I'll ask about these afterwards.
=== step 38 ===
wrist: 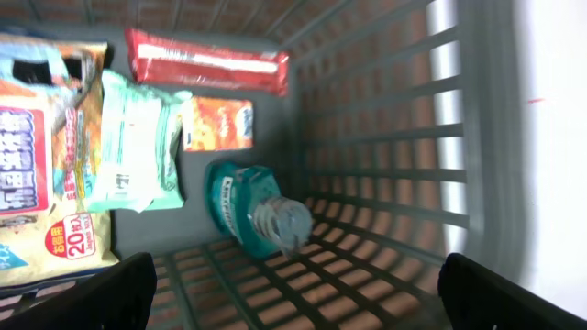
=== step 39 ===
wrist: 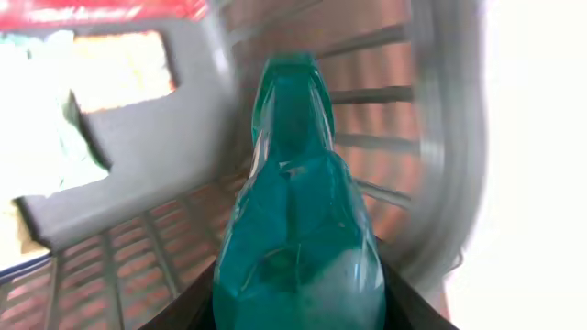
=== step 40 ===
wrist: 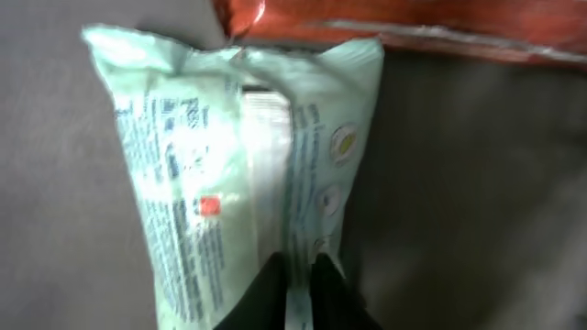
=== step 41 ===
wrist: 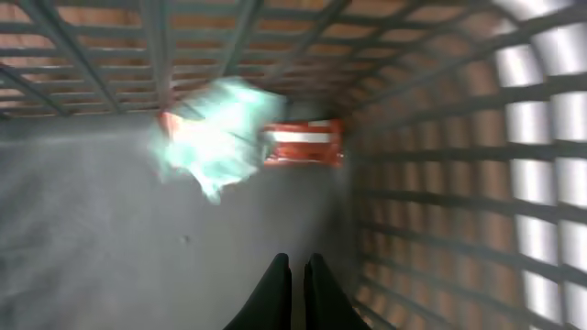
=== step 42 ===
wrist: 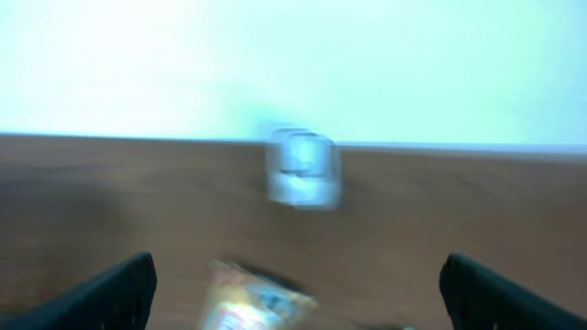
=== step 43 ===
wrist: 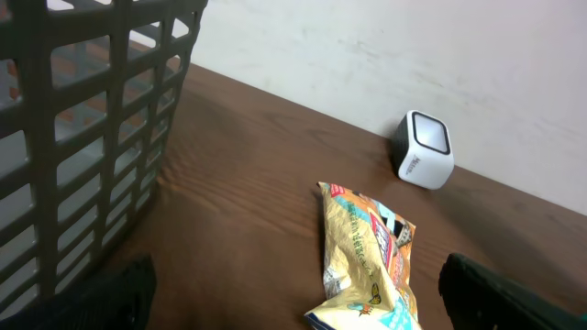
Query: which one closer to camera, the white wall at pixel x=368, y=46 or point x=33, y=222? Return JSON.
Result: {"result": "point x=33, y=222"}
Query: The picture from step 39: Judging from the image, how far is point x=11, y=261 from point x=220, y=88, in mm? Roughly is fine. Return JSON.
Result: {"result_mm": 225}
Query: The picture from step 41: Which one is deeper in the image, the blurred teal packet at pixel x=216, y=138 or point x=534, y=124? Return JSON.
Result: {"result": "blurred teal packet at pixel x=216, y=138"}
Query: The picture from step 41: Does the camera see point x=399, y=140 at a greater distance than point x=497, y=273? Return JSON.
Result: {"result": true}
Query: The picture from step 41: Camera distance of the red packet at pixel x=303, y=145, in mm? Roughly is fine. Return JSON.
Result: {"result_mm": 309}
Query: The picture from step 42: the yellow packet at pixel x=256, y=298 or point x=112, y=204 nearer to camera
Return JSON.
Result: {"result": "yellow packet at pixel x=256, y=298"}
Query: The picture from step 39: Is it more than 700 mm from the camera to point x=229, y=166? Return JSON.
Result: {"result": false}
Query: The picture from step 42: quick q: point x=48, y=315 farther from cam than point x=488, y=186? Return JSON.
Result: {"result": false}
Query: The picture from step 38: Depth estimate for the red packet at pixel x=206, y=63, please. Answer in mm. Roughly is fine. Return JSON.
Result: {"result_mm": 324}
